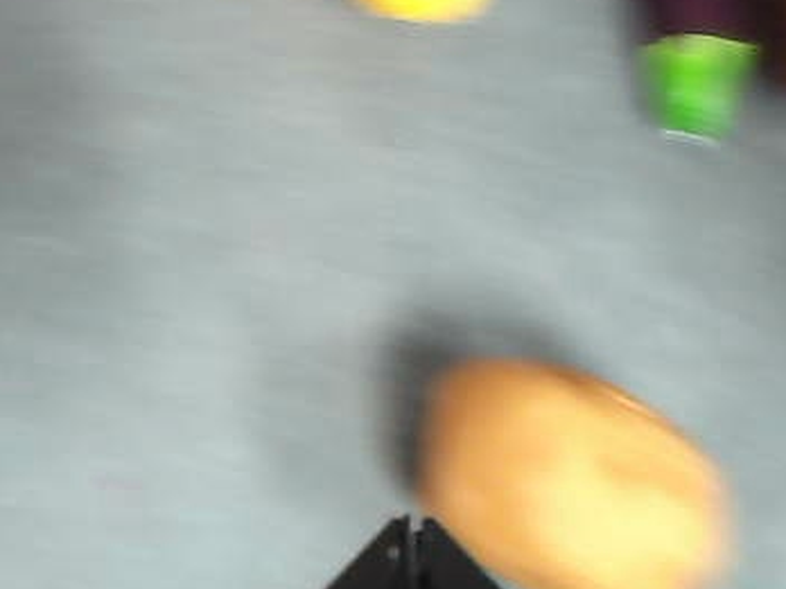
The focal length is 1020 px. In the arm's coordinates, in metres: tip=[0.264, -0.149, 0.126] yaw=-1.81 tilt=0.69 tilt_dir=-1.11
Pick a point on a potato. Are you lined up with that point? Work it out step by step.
Potato: pixel (563, 481)
Going straight down, the gripper lands at: (139, 498)
Gap right in the picture ~ 0.084 m
Gap up in the picture ~ 0.002 m
Picture right, in the arm's axes = (cos(yaw), sin(yaw)) = (cos(-1.81), sin(-1.81)) = (-0.237, -0.972)
Picture up, in the arm's axes = (-sin(yaw), cos(yaw)) = (0.972, -0.237)
Move = gap right * picture right + gap up * picture up = 0.084 * (-0.237, -0.972) + 0.002 * (0.972, -0.237) = (-0.018, -0.082) m
Goal = tip + move = (0.264, -0.149) + (-0.018, -0.082) = (0.246, -0.231) m
Length of the move = sqrt((-0.018)**2 + (-0.082)**2) = 0.084 m
Lined up (within 0.02 m)? 0.084 >= 0.02, so no
